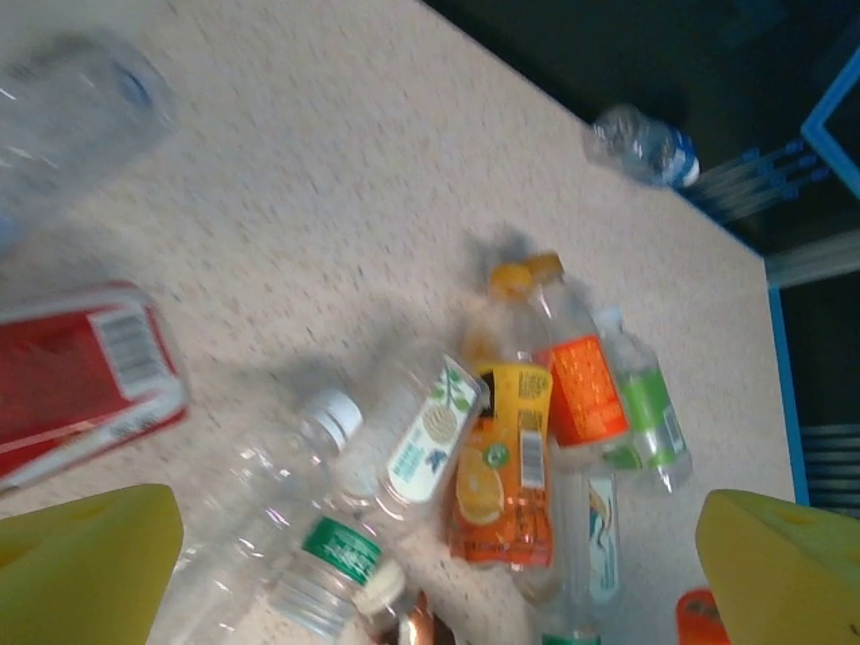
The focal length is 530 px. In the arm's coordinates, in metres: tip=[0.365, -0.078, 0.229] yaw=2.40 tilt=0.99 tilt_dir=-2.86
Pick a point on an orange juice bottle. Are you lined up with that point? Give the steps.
Orange juice bottle: at (507, 465)
Going straight down, the gripper lands at: (167, 500)
Offset right in the picture ≈ 0.177 m
Offset up in the picture ≈ 0.023 m
Picture right, in the arm's axes = (cos(yaw), sin(yaw)) = (cos(2.40), sin(2.40)) = (-0.737, 0.675)
Picture up, in the arm's axes = (-sin(yaw), cos(yaw)) = (-0.675, -0.737)
Move = offset right × picture right + offset up × picture up = 0.177 × (-0.737, 0.675) + 0.023 × (-0.675, -0.737) = (-0.146, 0.103) m
New position = tip + move = (0.365, -0.078) + (-0.146, 0.103) = (0.219, 0.025) m
Distance to move = √((-0.146)² + 0.103²) = 0.179 m
Lined up (within 0.02 m)? 0.179 ≥ 0.02, so no
